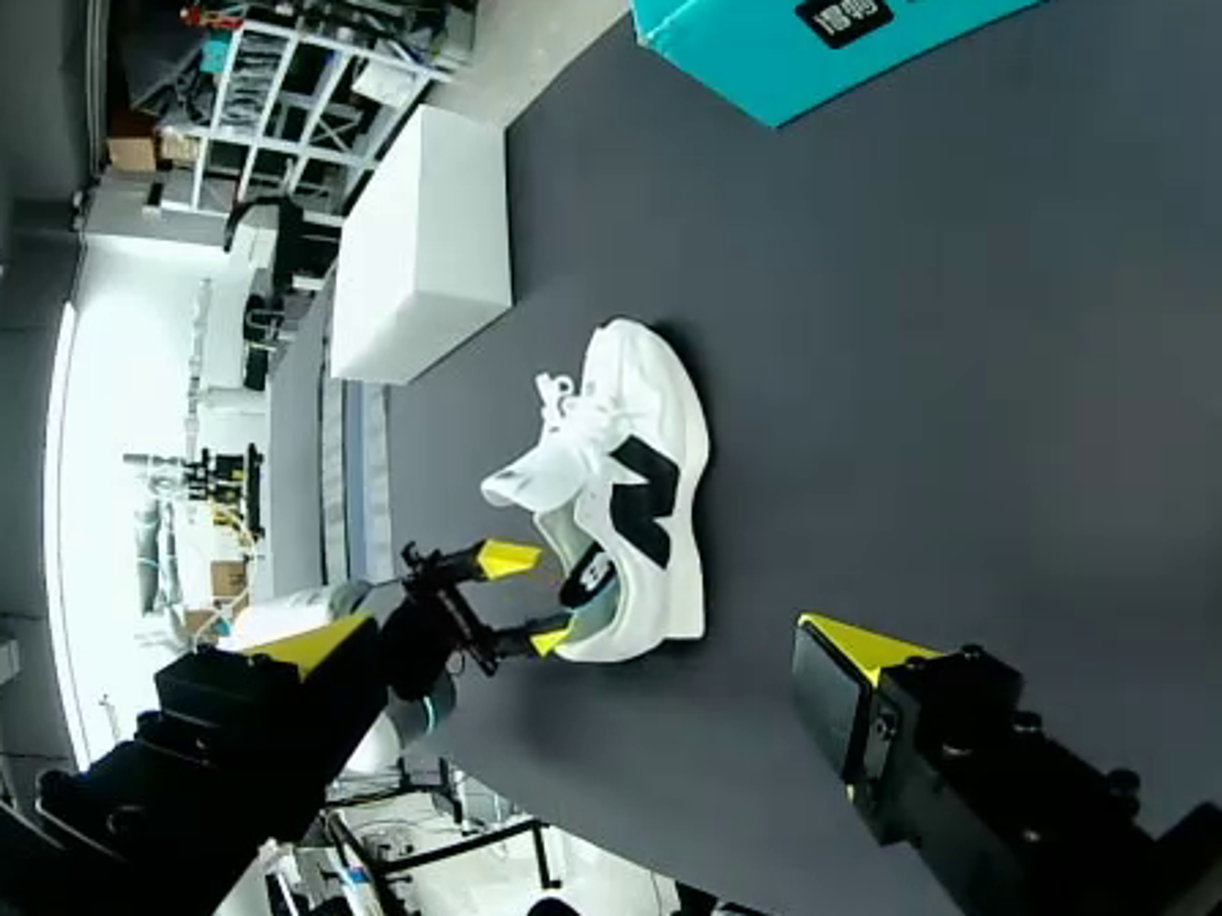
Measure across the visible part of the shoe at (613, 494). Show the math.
Real span ≈ 24.2 cm
Edges: (560, 378), (680, 639)
Apparent span = √((680 − 560)² + (639 − 378)²) = 287 px
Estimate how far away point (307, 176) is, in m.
4.464
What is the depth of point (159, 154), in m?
3.407
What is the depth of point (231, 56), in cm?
241.7
